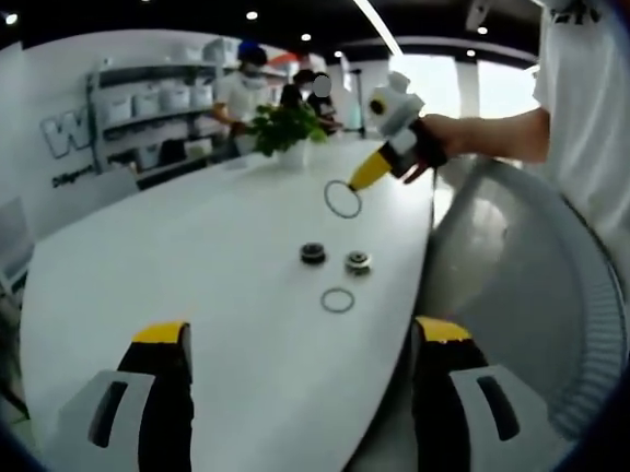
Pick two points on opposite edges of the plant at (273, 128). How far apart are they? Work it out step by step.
Actual span ≈ 29.7 cm
Endpoints: (250, 135), (316, 117)
Span in the image = √((316 − 250)² + (135 − 117)²) = 68 px
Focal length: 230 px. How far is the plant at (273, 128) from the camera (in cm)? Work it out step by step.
Distance = focal length × actual span ÷ span in the image = 230 × 29.7 ÷ 68 = 100.5 cm
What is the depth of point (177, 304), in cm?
29.3
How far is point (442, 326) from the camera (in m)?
0.086
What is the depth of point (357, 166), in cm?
99.5
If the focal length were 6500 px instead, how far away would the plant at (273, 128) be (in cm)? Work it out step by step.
Distance = focal length × actual span ÷ span in the image = 6500 × 29.7 ÷ 68 = 2839.0 cm
